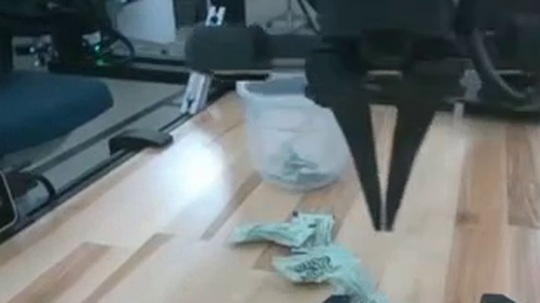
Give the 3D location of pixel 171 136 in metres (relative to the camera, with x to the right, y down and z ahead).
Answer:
(-0.099, -0.013, 0.620)

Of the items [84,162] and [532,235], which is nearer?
[532,235]

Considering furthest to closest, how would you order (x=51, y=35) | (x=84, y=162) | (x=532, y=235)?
(x=51, y=35) > (x=84, y=162) > (x=532, y=235)

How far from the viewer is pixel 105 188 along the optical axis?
1.693 ft

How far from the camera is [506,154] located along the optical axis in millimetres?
564

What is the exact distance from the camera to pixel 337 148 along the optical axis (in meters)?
0.492

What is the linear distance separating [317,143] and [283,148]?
3.0 centimetres

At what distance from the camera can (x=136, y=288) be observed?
1.225ft

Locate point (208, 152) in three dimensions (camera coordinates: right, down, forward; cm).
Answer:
(-5.9, 0.3, 58.8)

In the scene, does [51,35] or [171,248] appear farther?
[51,35]

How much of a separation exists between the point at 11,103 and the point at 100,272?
133.5cm

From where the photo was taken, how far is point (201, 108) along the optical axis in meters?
0.720

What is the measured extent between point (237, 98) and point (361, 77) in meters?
0.509

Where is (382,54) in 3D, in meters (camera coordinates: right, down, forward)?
(0.050, -0.042, 0.251)

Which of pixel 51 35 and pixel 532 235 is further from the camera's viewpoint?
pixel 51 35

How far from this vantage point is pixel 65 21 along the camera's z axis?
863 millimetres

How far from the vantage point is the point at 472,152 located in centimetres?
57.1

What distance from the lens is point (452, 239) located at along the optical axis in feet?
1.350

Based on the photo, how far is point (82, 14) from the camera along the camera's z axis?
869mm

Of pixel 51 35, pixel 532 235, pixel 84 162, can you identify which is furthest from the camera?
pixel 51 35

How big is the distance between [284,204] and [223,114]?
249mm

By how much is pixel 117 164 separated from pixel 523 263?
380 millimetres

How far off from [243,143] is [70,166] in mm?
165
